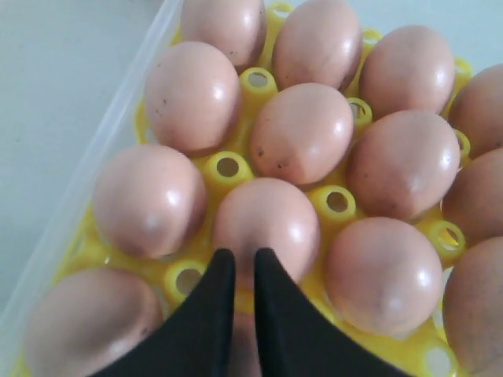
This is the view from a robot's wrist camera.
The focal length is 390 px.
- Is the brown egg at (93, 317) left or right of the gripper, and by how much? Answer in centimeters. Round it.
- Left by 5 cm
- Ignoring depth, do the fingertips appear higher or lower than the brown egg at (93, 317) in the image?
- Higher
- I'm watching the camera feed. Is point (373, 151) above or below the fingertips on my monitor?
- Above
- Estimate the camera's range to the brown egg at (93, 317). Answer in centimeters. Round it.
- 12 cm
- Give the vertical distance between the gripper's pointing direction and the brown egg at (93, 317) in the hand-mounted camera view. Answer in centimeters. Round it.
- Down by 1 cm
